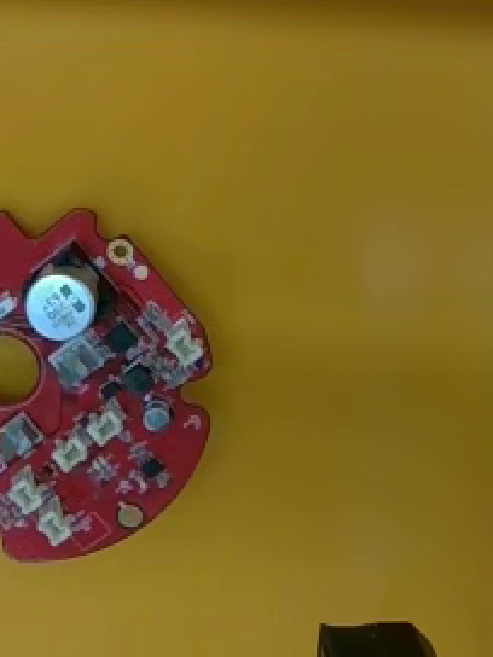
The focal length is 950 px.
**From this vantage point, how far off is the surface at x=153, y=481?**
24.9 centimeters

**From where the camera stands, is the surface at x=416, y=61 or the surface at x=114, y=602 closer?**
the surface at x=416, y=61

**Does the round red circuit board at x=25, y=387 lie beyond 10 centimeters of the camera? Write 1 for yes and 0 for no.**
1

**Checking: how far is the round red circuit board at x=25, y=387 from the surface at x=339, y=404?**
8.3 centimeters

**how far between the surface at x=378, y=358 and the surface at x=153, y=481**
6.6 centimeters

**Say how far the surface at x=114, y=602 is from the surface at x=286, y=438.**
7.1 centimeters

